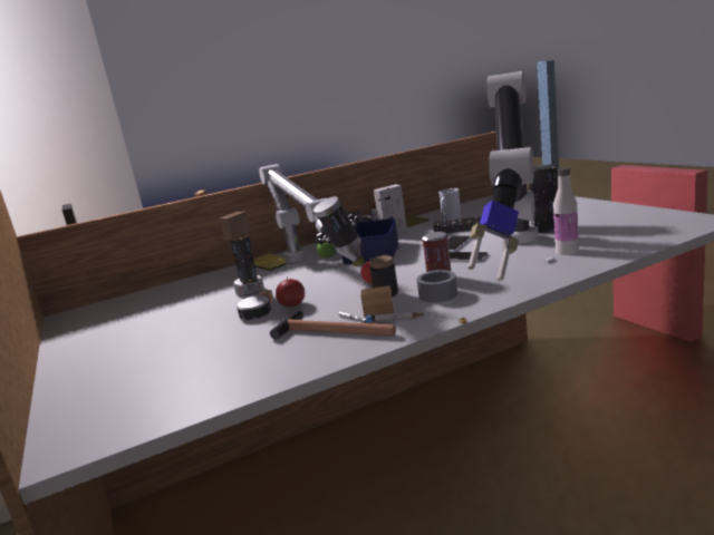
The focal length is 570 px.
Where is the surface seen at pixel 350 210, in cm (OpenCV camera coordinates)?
(-2.3, -21.4, 212.0)

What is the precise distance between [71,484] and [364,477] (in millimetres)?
1150

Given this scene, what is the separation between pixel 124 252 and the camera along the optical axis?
180.3 centimetres

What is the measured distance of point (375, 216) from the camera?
6.916ft

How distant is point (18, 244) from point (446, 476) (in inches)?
58.88

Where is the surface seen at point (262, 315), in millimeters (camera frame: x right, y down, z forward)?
(-240, 123, 1450)

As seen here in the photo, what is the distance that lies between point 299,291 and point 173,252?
24.36 inches

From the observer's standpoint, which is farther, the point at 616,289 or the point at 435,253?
the point at 616,289

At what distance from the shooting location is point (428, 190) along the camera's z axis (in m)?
2.251

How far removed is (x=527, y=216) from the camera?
1676mm

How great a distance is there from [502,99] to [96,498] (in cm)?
163.4

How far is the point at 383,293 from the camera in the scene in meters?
1.332

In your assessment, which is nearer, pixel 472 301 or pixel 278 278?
pixel 472 301

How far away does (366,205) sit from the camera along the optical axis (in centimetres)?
214.5

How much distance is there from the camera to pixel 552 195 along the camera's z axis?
173.0 cm

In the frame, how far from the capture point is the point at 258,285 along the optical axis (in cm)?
164.2

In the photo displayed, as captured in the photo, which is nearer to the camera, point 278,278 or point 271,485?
point 278,278
